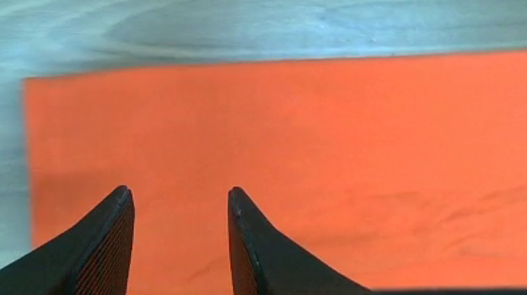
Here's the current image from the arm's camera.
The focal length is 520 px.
| required lateral move for the orange cloth at 424,172 | Right |
| gripper advance needed to reach the orange cloth at 424,172 | 0.064 m |
